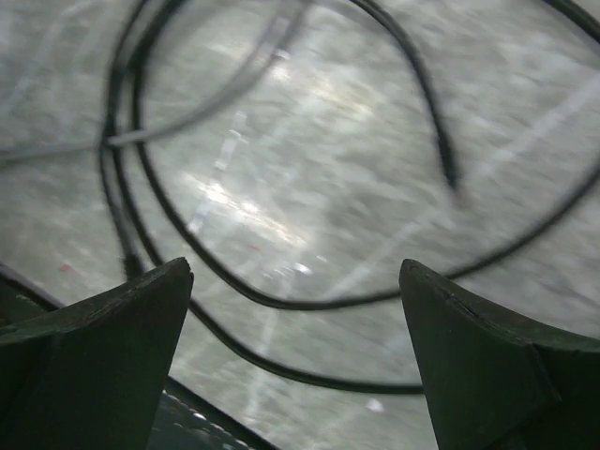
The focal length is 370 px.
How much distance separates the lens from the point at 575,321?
0.706 feet

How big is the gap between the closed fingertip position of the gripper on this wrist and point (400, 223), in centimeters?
10.8

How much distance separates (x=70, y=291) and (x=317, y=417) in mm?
226

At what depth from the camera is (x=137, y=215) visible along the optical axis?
27.9 cm

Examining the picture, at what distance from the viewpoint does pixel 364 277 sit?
0.798ft

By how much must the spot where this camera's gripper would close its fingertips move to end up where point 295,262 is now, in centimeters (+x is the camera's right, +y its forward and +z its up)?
(-0.2, 10.4, -0.9)

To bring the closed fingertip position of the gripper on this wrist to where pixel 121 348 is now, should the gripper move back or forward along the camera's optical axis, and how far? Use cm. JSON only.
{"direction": "back", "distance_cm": 5.4}

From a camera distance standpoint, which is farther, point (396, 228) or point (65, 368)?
point (396, 228)

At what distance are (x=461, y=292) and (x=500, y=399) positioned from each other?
0.117 feet

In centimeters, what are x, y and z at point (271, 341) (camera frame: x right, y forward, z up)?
(-2.6, 26.5, -8.5)

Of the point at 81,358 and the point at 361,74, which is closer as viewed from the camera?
the point at 81,358

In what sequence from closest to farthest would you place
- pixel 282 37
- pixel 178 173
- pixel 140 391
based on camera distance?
pixel 140 391, pixel 282 37, pixel 178 173

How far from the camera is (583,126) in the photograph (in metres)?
0.203

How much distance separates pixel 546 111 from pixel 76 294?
1.195 feet

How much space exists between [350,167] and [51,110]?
9.54 inches

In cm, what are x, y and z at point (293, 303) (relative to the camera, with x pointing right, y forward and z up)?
(-0.9, 25.6, -5.6)

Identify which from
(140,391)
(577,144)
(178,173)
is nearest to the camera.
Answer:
(140,391)

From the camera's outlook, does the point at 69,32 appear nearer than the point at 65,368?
No

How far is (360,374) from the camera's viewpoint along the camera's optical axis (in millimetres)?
252

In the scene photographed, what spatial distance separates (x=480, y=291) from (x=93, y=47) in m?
0.322

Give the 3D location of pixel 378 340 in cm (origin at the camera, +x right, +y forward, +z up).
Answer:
(4.8, 24.6, -7.9)

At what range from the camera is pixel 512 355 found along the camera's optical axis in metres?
0.068

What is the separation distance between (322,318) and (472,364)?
17.4 cm

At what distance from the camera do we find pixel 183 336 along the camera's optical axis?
284mm

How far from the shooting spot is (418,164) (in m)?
0.227

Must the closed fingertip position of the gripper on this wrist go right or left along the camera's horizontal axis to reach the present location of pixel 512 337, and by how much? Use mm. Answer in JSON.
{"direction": "right", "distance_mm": 46}

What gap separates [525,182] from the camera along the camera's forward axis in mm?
213
